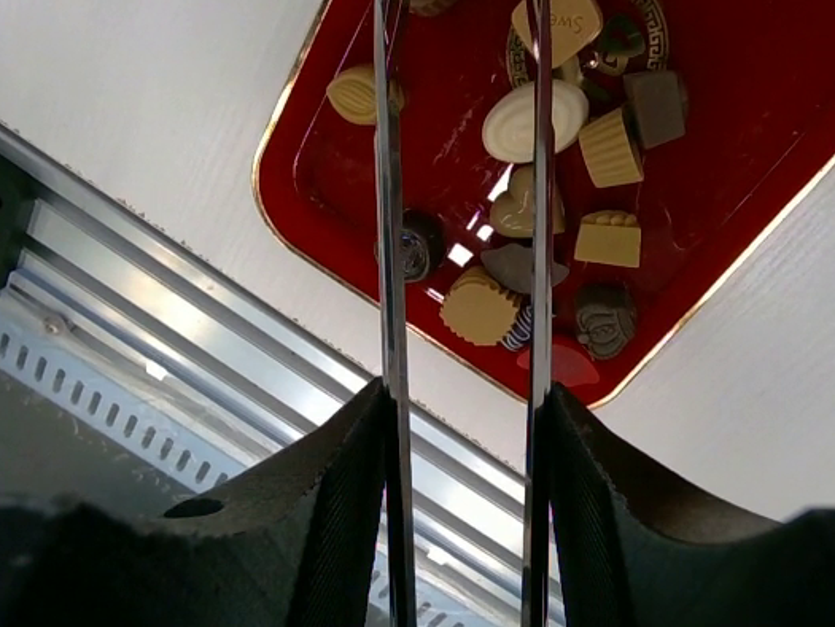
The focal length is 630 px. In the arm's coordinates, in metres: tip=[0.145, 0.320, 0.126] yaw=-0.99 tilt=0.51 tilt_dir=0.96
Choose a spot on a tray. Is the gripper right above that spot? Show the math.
Tray: at (791, 38)
Spot straight below the gripper: (521, 267)
Error right in the picture ≈ 0.083 m
Error up in the picture ≈ 0.081 m
Picture right, in the arm's axes = (cos(yaw), sin(yaw)) = (cos(-0.99), sin(-0.99)) = (0.549, -0.836)
Picture up, in the arm's axes = (-sin(yaw), cos(yaw)) = (0.836, 0.549)
Move = error right × picture right + error up × picture up = 0.083 × (0.549, -0.836) + 0.081 × (0.836, 0.549) = (0.113, -0.025) m
New position = tip + move = (0.145, 0.320) + (0.113, -0.025) = (0.258, 0.295) m
Length of the move = √(0.113² + (-0.025)²) = 0.116 m
Lined up (within 0.02 m)? 0.116 ≥ 0.02, so no
